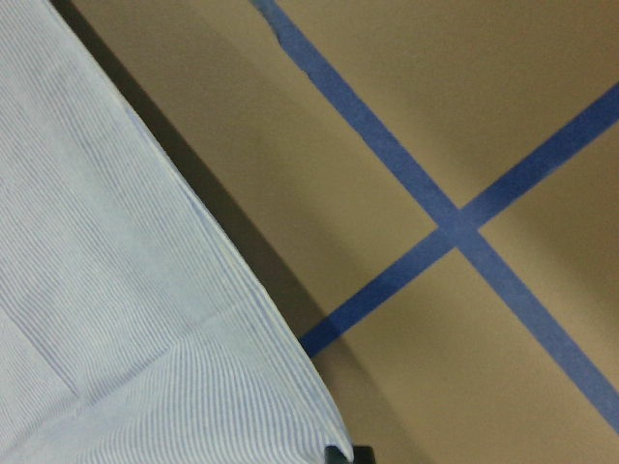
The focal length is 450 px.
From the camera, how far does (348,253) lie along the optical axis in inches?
7.30

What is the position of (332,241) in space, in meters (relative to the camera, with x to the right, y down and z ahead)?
(0.009, 0.004, 0.187)

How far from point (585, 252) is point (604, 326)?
1.11 inches

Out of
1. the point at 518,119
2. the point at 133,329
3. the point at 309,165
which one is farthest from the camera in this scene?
the point at 133,329

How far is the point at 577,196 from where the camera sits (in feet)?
0.519

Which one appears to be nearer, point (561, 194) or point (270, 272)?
point (561, 194)

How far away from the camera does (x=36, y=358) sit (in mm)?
233

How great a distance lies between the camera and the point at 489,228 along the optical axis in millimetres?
168

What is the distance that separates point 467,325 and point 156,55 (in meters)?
0.174

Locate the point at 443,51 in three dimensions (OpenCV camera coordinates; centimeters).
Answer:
(4.8, -6.5, 16.3)

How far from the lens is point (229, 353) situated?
7.55 inches

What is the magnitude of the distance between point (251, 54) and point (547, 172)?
0.123 meters

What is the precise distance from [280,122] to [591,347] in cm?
14.7

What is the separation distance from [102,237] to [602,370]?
21.9cm

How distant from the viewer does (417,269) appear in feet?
0.585

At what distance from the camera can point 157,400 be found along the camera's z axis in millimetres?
201

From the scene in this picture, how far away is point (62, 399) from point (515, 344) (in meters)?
0.220

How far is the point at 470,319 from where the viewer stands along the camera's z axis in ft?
0.576

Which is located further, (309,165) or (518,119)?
(309,165)

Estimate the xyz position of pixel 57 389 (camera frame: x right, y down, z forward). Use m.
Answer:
(-0.132, 0.082, 0.232)

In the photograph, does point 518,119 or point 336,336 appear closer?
point 518,119

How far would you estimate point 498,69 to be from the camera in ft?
0.521

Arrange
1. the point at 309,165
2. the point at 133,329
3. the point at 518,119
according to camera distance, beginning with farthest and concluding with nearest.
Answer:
the point at 133,329
the point at 309,165
the point at 518,119
